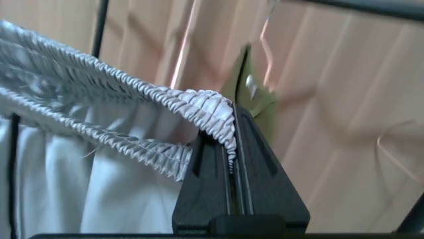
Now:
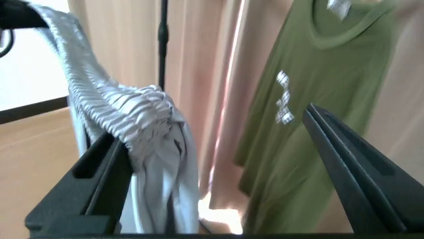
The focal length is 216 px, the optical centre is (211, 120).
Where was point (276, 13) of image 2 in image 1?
[208, 76]
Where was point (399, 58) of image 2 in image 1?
[306, 129]
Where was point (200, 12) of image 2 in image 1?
[134, 63]
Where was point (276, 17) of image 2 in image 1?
[208, 79]
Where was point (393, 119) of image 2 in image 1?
[304, 179]
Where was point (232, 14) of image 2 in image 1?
[167, 69]
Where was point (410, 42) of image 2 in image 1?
[312, 116]
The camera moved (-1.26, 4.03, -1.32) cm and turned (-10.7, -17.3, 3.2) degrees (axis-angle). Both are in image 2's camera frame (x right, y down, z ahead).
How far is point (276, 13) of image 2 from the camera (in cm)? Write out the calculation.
Same point in image 1: (208, 76)
Lens distortion: small
Without the rotation = (208, 76) rotated by (10.7, 17.3, -3.2) degrees = (273, 27)
Parallax in y = 27 - 13 = 14 px
Pixels from centre = 27 - 120 = -93 px
Depth = (focal length * move down - pixels from centre * move ahead) / parallax = (216 * 4.03 - (-93) * (-1.32)) / 14 = (870.48 - 122.76) / 14 = 747.72 / 14 = 53.4 cm
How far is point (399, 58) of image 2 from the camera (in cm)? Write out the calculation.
Same point in image 1: (306, 129)
Lens distortion: small
Without the rotation = (306, 129) rotated by (10.7, 17.3, -3.2) degrees = (401, 77)
Parallax in y = 77 - 58 = 19 px
Pixels from centre = 77 - 120 = -43 px
Depth = (focal length * move down - pixels from centre * move ahead) / parallax = (216 * 4.03 - (-43) * (-1.32)) / 19 = (870.48 - 56.76) / 19 = 813.72 / 19 = 42.8 cm
